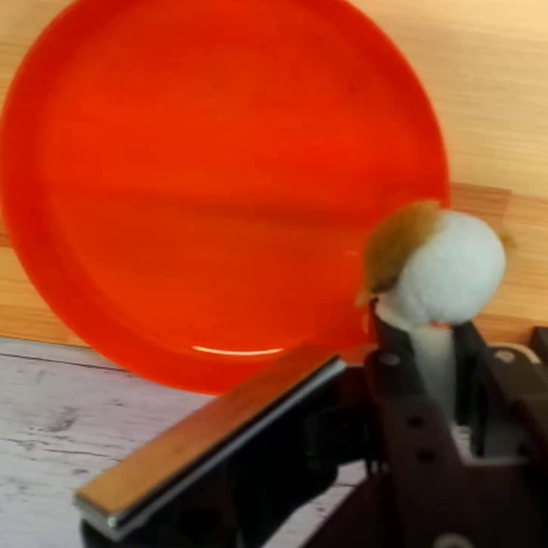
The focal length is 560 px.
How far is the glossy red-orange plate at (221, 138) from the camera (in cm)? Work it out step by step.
Physical size ≈ 18.8 cm
Edge pixels: (0, 195), (444, 195)
Apparent size = 444 - 0 = 444 px
Depth = focal length · physical size / apparent size = 560 · 18.8 / 444 = 23.7 cm
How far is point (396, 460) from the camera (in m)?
0.084
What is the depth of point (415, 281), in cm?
13.9
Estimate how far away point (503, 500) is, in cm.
8.5
